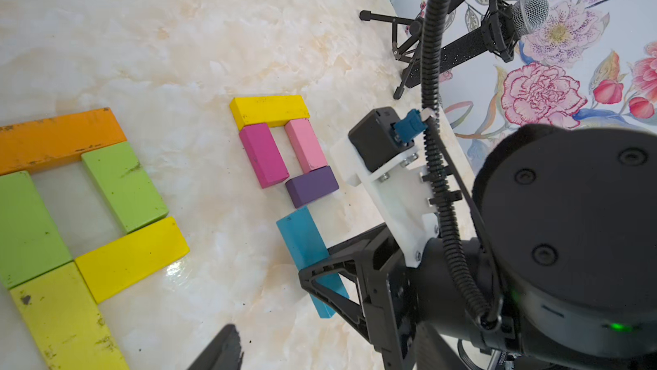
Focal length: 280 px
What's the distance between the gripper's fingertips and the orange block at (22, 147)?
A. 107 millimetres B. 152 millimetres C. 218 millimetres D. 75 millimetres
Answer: C
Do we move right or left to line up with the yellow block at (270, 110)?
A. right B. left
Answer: B
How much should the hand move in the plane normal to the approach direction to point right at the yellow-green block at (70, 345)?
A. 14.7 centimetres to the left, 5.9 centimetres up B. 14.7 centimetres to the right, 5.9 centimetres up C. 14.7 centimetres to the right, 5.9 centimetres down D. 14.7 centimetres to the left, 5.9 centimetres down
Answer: D
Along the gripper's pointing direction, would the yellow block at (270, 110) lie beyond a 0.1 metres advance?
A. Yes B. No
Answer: A
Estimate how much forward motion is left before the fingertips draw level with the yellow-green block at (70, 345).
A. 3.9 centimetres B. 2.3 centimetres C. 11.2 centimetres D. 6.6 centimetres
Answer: A
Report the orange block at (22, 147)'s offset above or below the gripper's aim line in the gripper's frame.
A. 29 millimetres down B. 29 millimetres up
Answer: B
